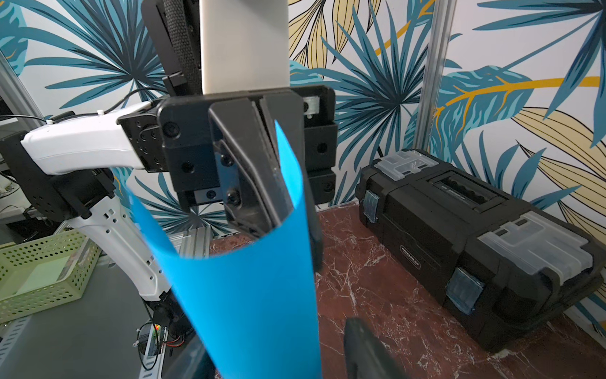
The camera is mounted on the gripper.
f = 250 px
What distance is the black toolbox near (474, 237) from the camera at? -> 453 millimeters.
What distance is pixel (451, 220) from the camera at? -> 490 millimeters.
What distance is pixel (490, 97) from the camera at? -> 610 millimeters.
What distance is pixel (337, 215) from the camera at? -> 795 millimeters.
